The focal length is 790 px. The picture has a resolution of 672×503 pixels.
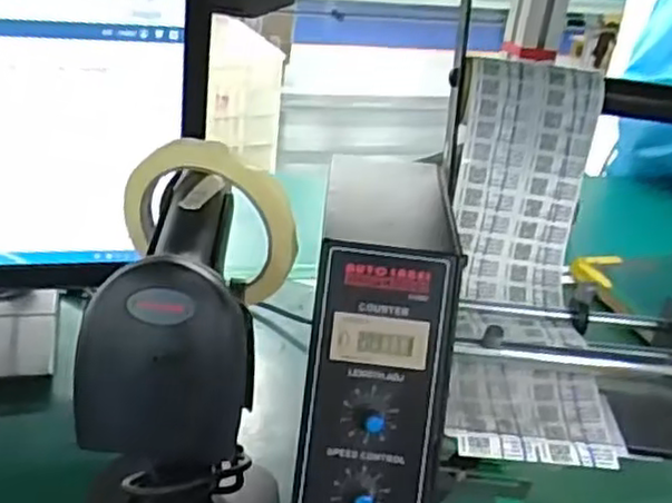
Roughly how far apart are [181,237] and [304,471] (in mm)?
135

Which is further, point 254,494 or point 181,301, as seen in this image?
point 254,494

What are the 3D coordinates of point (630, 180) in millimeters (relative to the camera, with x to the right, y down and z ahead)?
(508, -122, 1392)

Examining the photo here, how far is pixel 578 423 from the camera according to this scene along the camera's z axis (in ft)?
1.38

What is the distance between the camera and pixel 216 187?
399 millimetres

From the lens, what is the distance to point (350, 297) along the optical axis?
0.40 metres

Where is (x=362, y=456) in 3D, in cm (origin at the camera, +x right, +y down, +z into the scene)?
(1.3, 10.4, 40.2)

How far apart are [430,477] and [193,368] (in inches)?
6.16

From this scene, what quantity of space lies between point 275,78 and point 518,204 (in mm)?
1050

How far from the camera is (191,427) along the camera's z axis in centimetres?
31.6

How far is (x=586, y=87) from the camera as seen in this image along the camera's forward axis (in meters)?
0.49

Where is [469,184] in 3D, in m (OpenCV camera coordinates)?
(0.081, -0.041, 0.485)

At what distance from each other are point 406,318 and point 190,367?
12.7 cm

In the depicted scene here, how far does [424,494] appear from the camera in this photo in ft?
1.32

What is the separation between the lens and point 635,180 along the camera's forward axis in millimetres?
1365

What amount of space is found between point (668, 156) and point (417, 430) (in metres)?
0.97

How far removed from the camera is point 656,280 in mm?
1410

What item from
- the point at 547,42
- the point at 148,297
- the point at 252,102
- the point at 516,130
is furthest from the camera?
the point at 252,102

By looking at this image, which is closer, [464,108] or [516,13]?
[464,108]

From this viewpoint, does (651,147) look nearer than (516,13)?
No

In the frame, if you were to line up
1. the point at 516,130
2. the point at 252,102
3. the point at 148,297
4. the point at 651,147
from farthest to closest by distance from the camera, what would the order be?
the point at 252,102 → the point at 651,147 → the point at 516,130 → the point at 148,297

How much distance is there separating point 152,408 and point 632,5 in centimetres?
233.5

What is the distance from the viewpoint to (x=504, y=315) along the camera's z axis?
47.9cm
